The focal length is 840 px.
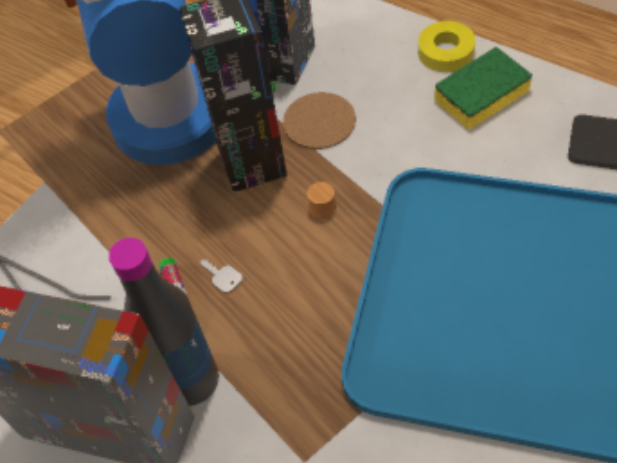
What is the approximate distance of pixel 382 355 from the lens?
2.743 ft

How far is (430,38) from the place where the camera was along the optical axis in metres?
1.064

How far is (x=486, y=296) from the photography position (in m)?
0.864

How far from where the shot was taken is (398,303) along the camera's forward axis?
0.869 meters

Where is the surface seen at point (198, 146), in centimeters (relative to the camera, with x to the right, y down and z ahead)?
(-12.9, -9.9, 99.9)

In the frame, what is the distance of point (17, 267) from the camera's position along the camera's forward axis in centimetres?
93.9

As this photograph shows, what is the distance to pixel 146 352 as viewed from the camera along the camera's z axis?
67.5 cm

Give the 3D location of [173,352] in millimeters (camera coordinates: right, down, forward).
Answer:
(-119, 106, 735)

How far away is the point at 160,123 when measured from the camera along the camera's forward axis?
3.247 ft

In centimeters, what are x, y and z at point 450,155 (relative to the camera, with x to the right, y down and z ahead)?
(16.5, -8.7, 97.9)

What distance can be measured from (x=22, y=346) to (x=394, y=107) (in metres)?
0.559

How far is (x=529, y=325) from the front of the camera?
841 millimetres

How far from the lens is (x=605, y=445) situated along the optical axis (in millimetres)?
763
